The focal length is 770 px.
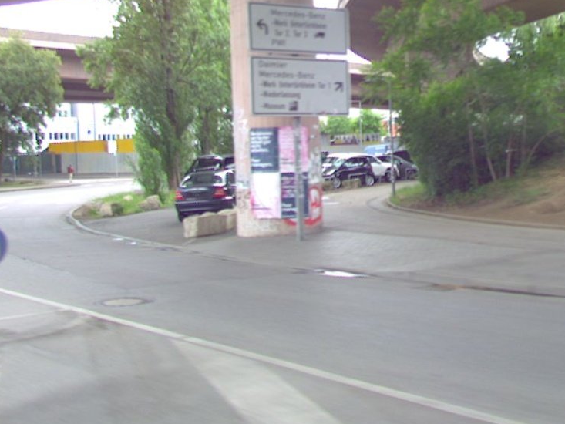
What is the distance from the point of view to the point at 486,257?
478 inches

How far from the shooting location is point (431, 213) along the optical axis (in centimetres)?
2076

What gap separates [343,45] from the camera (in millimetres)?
16269

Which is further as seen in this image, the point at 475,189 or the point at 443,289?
the point at 475,189

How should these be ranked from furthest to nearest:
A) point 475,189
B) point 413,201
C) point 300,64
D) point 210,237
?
point 413,201, point 475,189, point 210,237, point 300,64

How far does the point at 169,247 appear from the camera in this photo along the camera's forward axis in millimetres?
17572

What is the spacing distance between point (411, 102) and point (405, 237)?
7685mm

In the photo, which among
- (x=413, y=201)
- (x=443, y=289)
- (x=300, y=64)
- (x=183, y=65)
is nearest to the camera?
(x=443, y=289)

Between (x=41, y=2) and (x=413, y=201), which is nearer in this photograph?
(x=413, y=201)

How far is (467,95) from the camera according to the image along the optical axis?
73.6ft

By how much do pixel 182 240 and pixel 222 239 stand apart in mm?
1195

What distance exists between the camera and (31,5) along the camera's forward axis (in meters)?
33.1

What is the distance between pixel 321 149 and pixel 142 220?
10.5 metres

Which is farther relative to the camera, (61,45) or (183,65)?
(61,45)

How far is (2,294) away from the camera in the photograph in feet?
35.9

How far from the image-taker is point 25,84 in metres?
64.3

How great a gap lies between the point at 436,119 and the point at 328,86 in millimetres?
8142

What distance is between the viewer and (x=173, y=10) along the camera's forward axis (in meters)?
40.1

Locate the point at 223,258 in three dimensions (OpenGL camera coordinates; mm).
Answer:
(-1062, -846, -14965)

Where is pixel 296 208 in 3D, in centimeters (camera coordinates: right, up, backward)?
(35, 9, -1721)

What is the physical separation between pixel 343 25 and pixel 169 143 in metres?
23.2

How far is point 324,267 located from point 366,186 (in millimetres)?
26774

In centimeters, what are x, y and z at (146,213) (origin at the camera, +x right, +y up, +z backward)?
(-501, -5, -3002)
